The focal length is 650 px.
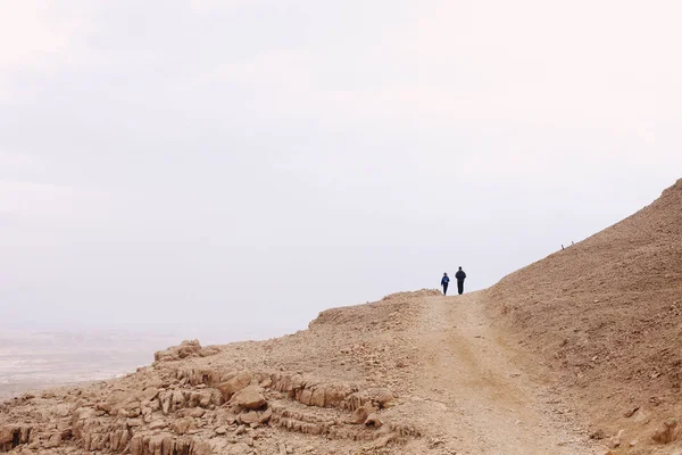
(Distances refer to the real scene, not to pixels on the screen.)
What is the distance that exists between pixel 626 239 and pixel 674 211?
228cm

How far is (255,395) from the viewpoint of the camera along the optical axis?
50.2ft

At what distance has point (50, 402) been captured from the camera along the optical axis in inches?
810

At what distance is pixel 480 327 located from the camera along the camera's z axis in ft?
63.6

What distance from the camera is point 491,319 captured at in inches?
795

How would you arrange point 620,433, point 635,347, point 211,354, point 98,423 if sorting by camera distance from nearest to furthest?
point 620,433 < point 635,347 < point 98,423 < point 211,354

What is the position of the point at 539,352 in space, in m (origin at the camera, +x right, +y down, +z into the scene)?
(4.88, 3.06, 15.95)

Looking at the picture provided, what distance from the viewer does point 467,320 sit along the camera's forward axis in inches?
812

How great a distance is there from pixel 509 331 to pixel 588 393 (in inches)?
192

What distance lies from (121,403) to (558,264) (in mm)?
14926

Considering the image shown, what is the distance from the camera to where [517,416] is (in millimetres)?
12992

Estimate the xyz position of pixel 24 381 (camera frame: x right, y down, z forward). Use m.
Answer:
(-26.28, 12.78, 53.84)

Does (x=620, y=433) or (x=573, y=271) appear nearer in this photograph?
(x=620, y=433)

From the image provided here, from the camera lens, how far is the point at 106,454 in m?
15.9

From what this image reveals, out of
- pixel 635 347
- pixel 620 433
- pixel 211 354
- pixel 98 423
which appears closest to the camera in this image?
pixel 620 433

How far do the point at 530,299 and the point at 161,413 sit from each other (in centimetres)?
1108

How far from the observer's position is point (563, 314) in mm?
17297

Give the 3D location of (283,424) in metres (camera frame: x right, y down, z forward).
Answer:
(-1.27, 4.36, 14.35)

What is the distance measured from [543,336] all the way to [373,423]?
5.73m

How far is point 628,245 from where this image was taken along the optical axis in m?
21.5

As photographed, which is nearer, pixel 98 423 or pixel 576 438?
pixel 576 438

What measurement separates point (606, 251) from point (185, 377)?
14.0 m

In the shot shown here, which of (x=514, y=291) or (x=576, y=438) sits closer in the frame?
(x=576, y=438)
